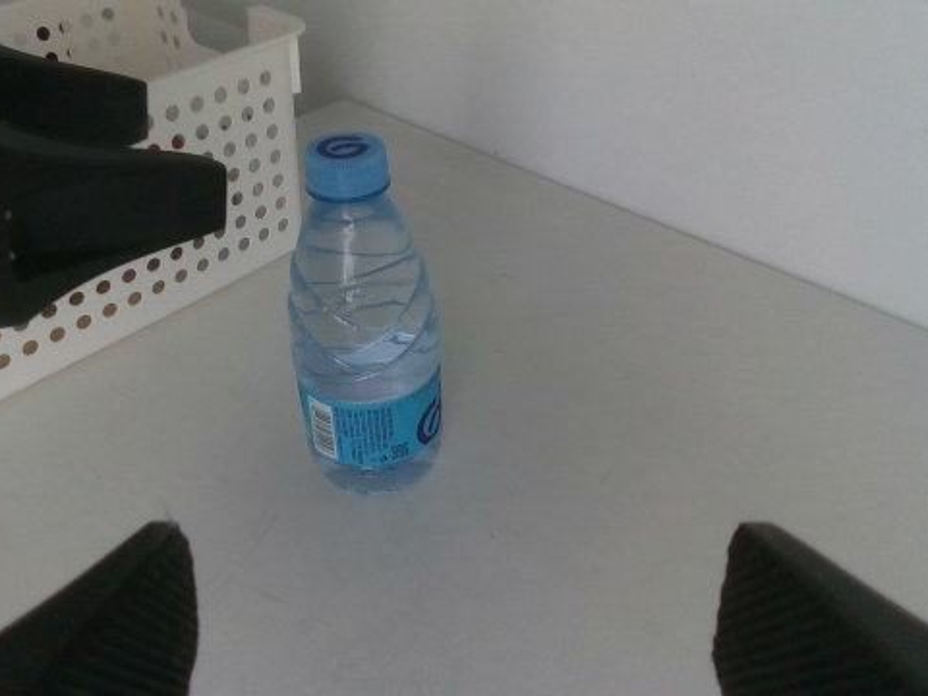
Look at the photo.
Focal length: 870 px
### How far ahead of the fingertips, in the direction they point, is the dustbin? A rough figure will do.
Roughly 0.40 meters.

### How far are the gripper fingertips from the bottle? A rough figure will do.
Close to 0.22 meters.

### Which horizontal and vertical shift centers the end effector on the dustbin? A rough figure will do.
Translate 0.11 meters to the left and 0.03 meters up.

